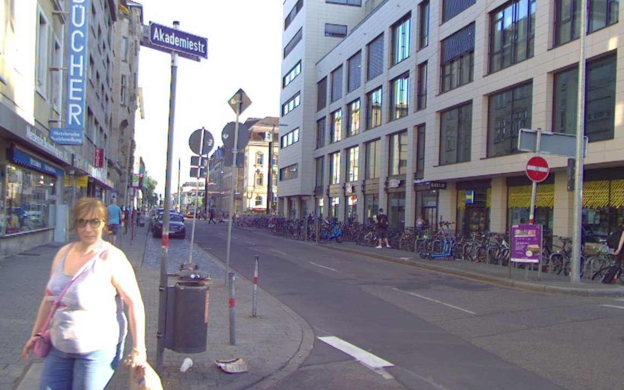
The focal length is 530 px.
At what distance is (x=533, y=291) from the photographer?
11.4 meters

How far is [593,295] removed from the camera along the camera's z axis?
37.8ft

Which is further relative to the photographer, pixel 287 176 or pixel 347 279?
pixel 287 176

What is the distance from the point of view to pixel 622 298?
37.0 ft

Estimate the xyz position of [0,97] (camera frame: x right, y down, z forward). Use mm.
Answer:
(-7755, -2345, 12537)

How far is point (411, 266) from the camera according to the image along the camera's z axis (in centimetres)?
1571

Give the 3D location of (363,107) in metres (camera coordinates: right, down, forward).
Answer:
(4.72, -7.78, 50.76)

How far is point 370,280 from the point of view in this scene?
12307 millimetres

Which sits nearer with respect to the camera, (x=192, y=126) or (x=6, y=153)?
(x=192, y=126)

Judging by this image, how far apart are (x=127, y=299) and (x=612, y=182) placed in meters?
22.7

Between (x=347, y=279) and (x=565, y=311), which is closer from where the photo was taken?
(x=565, y=311)

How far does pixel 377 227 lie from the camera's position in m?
24.5

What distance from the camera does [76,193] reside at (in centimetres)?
2667

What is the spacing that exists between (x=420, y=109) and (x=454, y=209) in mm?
7975

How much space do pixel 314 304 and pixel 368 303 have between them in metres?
0.93

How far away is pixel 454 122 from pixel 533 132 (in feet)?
156

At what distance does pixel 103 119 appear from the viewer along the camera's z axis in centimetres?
3897

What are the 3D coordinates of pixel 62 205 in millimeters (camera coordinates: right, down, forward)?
(-9963, 390, 20321)

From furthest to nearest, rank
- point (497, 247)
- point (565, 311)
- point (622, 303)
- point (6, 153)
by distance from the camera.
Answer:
point (497, 247), point (6, 153), point (622, 303), point (565, 311)

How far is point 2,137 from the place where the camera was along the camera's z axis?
1274 centimetres

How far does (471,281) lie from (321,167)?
5348 cm

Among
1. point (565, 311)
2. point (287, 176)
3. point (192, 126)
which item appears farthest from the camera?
point (287, 176)

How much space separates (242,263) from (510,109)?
53.7 metres
